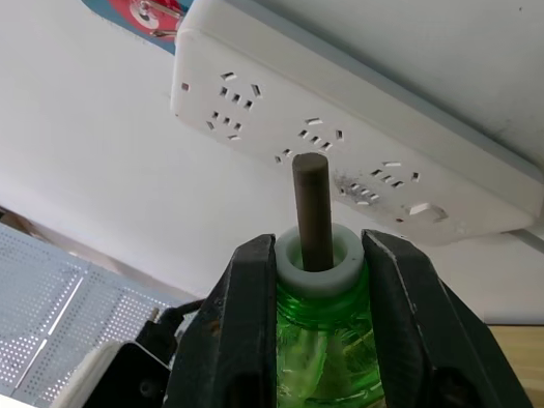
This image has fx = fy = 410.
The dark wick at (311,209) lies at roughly 85 mm from the camera.
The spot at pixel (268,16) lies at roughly 163 mm from the camera.
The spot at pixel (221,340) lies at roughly 64 mm from the camera.
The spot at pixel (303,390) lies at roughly 97 mm from the camera.
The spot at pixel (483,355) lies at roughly 61 mm from the camera.
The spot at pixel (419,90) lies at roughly 183 mm from the camera.
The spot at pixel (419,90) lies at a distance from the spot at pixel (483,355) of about 148 mm.
